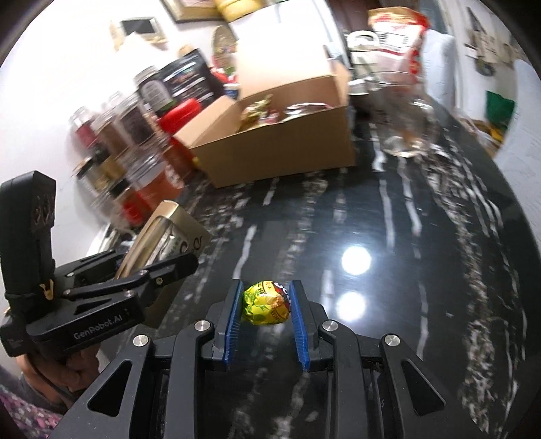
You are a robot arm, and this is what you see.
What depth does the camera see the yellow wrapped candy seen at (267,307) at? Reply in plain English.

It's roughly 10.2 centimetres from the lens.

Pixel (248,85) or the black marble table seen at (423,270): which one is nearer the camera? Reply in plain English.

The black marble table seen at (423,270), by the look of it.

Is pixel (127,375) less than 3 centimetres from the camera?

No

Distance between the black marble table seen at (423,270) and the yellow wrapped candy seen at (267,307) please
Reply in plain English.

Estimated: 13.8 centimetres.

Give me the range from the camera to pixel (154,267). Reply in plain English.

That's 13.2 centimetres.

I want the one farther from the camera, pixel (99,286) or pixel (292,244). Reply in plain English.

Pixel (292,244), it's more distant.

depth from camera for pixel (344,228)
Reply in plain English.

20.0 centimetres, roughly.

Depth reading at pixel (349,314)? Reply in plain English.

It's 14.6 centimetres away.

